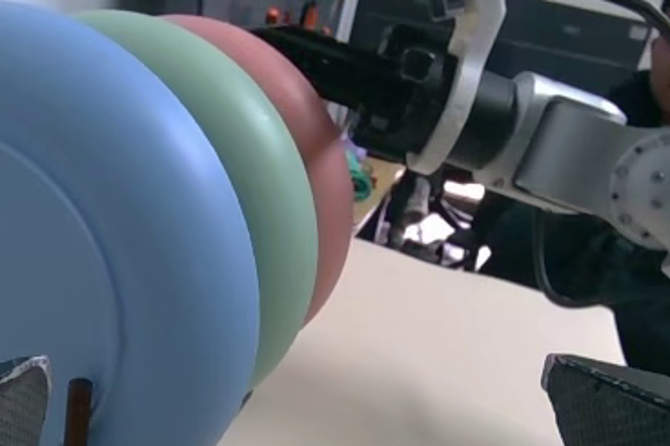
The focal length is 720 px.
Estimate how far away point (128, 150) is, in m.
0.197
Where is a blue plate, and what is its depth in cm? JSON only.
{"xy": [15, 195], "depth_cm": 20.6}
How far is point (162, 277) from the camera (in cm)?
20.6
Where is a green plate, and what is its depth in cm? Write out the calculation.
Position in the image: (241, 122)
Endpoints: (156, 19), (302, 323)
Apparent size = √((302 − 156)² + (323 − 19)²) = 337 px
Physical size ≈ 12.9 cm
Distance = focal length × physical size / apparent size = 720 × 12.9 / 337 = 27.6 cm
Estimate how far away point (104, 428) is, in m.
0.229
